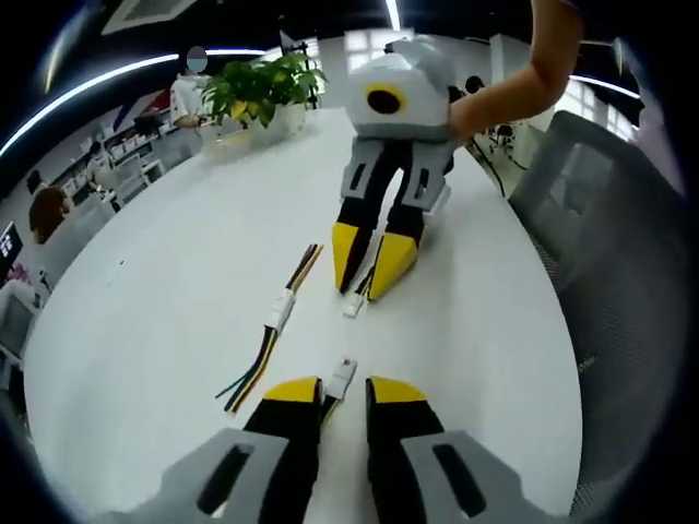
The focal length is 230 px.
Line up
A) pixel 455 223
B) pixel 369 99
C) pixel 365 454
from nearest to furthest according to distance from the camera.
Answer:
pixel 365 454 → pixel 369 99 → pixel 455 223

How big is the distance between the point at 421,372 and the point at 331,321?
0.07 meters

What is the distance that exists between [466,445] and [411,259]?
129 millimetres

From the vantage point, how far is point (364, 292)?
0.578 ft

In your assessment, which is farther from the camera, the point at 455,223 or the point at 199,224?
the point at 199,224

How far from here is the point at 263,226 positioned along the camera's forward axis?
263 mm

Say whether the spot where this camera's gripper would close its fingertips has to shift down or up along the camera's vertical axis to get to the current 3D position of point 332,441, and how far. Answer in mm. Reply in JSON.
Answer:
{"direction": "down", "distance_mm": 45}

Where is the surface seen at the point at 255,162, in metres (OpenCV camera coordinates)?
(-0.228, -0.266, 0.492)

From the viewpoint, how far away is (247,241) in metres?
0.24

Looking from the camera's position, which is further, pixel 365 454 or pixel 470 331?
pixel 470 331

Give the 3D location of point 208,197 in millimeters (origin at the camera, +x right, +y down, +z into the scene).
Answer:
(-273, -143, 377)

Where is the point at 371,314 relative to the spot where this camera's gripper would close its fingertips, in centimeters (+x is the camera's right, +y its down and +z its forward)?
(2.0, -1.9, 3.8)

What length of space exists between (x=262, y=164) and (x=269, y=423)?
1.726ft

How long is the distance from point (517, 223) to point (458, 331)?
18.8 centimetres

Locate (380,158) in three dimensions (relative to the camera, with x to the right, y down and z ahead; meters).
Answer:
(0.026, -0.089, 0.169)

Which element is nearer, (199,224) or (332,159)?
(199,224)

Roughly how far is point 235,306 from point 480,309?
0.20 m

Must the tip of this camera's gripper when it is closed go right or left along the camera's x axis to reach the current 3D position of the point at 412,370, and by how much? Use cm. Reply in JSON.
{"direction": "right", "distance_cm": 4.2}

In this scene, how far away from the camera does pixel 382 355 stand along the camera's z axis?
13.9 cm

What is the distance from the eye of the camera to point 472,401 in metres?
0.11

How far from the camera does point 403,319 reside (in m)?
0.16

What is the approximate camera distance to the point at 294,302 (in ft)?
0.58

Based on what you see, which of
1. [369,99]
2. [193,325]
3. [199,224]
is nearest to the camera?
[369,99]

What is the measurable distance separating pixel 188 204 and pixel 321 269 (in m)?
0.37

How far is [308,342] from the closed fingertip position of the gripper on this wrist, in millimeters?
36

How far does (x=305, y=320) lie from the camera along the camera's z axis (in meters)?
0.16

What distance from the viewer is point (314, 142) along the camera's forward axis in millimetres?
554
